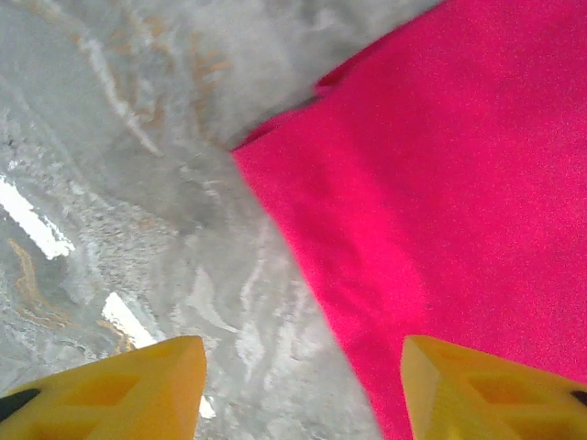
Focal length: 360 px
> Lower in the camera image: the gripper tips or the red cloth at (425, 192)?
The gripper tips
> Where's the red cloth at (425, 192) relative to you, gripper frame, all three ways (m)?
Right by 0.058 m, then up by 0.011 m, then forward by 0.091 m
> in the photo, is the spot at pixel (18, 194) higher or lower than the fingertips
Higher
